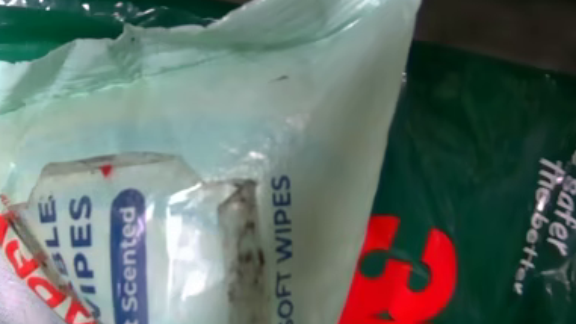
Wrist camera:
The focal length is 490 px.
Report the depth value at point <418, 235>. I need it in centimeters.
11.8cm
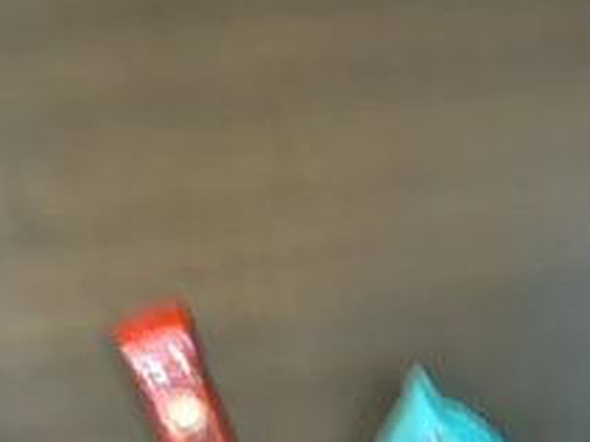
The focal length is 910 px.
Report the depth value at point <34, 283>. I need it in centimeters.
42.5cm
